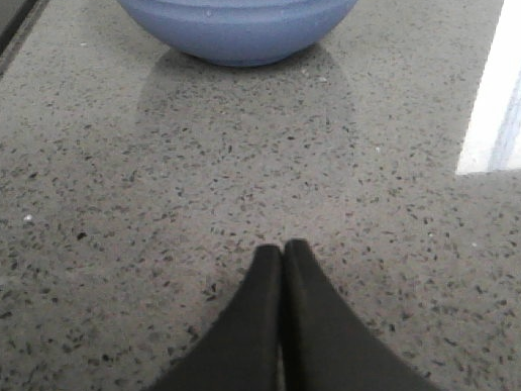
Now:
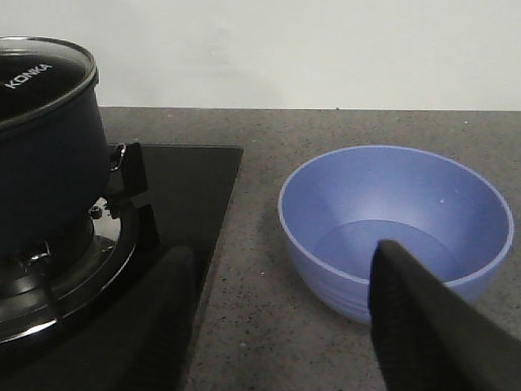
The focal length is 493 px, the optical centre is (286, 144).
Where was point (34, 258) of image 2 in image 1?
out of view
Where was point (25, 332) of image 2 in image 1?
out of view
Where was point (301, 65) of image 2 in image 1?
out of view
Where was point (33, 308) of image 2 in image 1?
out of view
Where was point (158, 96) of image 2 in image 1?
out of view
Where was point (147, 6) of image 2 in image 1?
out of view
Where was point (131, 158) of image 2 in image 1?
out of view
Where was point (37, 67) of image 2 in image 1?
out of view
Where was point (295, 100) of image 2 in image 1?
out of view
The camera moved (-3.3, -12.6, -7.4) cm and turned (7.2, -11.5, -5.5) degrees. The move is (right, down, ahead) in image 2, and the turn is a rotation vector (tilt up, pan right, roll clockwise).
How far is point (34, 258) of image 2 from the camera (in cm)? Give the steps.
In image 1: out of view, so can't triangulate
Estimated depth ≈ 31.3 cm
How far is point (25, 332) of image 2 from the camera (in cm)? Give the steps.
In image 1: out of view, so can't triangulate
Estimated depth ≈ 32.3 cm
